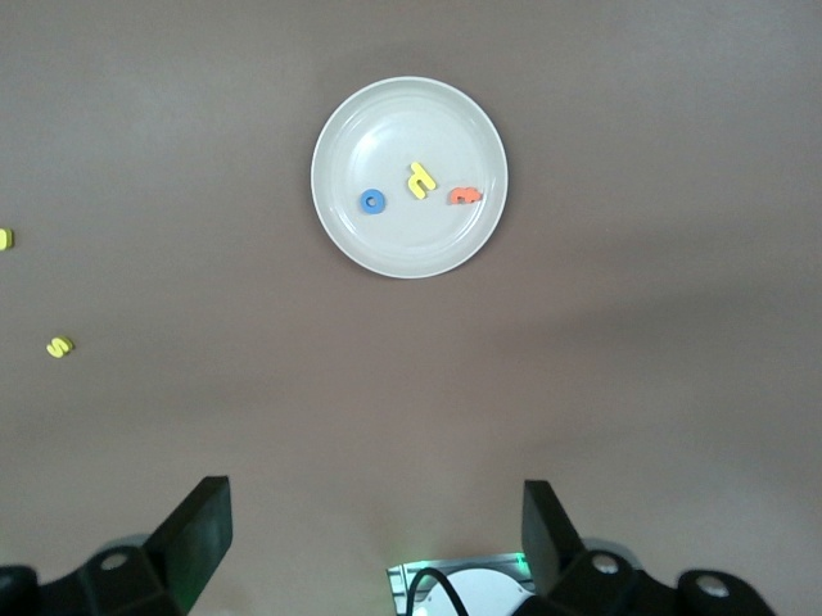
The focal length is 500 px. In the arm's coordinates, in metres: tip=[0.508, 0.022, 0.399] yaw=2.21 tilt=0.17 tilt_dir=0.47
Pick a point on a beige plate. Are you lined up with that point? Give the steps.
Beige plate: pixel (409, 250)
Going straight down, the gripper lands at: (410, 265)
Offset right in the image ≈ -0.001 m
Offset up in the image ≈ 0.013 m
Image right, in the arm's axes = (cos(yaw), sin(yaw)) = (cos(2.21), sin(2.21)) = (-0.597, 0.803)
Image up, in the arm's axes = (-sin(yaw), cos(yaw)) = (-0.803, -0.597)
Move = offset right × image right + offset up × image up = -0.001 × (-0.597, 0.803) + 0.013 × (-0.803, -0.597) = (-0.010, -0.009) m
New position = tip + move = (0.508, 0.022) + (-0.010, -0.009) = (0.498, 0.013) m
Length of the move = √((-0.010)² + (-0.009)²) = 0.013 m
Lined up (within 0.02 m)? 0.013 < 0.02, so yes
